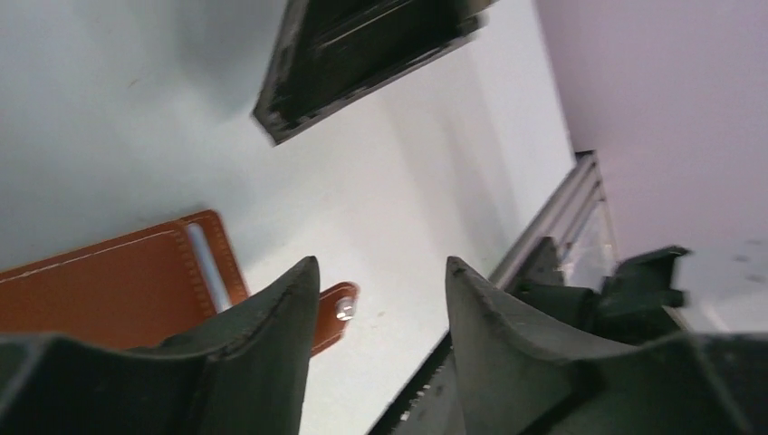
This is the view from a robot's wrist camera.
- Is the card holder near (109, 290) inside 20 centimeters of the manipulator's finger tips? (yes/no)
- Yes.
